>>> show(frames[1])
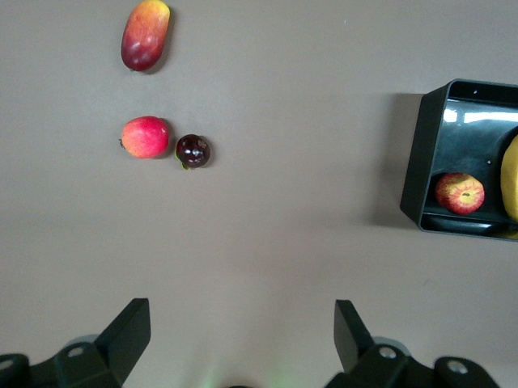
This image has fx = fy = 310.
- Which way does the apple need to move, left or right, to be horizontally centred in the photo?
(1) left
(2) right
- 1
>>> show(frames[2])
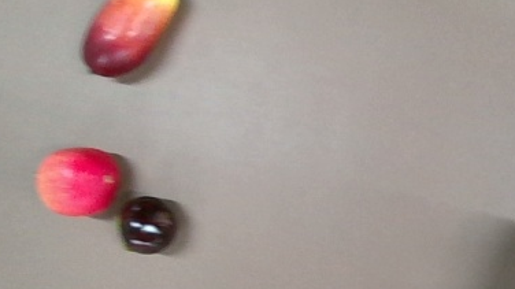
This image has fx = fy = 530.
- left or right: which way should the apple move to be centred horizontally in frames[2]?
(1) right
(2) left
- 1
